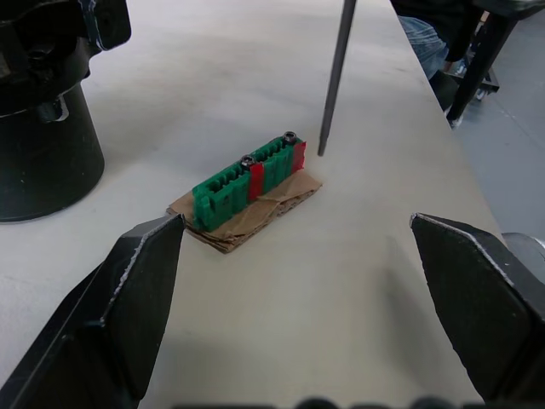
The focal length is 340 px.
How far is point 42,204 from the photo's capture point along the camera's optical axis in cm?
10.6

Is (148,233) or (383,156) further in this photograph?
(383,156)

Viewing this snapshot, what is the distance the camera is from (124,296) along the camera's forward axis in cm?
6.1

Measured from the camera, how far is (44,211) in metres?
0.108

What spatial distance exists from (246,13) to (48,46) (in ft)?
0.742

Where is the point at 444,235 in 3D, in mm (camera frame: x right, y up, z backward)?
(43, -8, -83)

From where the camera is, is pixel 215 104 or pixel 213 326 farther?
pixel 215 104

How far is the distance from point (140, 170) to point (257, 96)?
78 mm

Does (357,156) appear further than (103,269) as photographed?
Yes

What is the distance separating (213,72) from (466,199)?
5.76 inches

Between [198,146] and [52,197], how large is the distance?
0.058 meters

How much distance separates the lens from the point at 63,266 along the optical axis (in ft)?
0.320

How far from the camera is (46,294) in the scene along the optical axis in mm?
91

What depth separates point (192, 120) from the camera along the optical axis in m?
0.156

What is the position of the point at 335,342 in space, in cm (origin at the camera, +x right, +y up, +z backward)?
(1.7, -3.6, -8.7)

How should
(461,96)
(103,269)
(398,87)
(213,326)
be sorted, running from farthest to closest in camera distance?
(461,96) → (398,87) → (213,326) → (103,269)

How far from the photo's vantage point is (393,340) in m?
0.089

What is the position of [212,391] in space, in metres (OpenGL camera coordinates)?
(-0.014, -0.043, -0.077)

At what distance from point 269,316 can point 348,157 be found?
0.083 metres

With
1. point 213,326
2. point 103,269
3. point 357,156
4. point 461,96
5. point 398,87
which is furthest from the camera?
point 461,96

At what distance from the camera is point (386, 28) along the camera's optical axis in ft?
0.920

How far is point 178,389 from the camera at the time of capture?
7.7 centimetres

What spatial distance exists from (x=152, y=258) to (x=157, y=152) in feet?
0.247
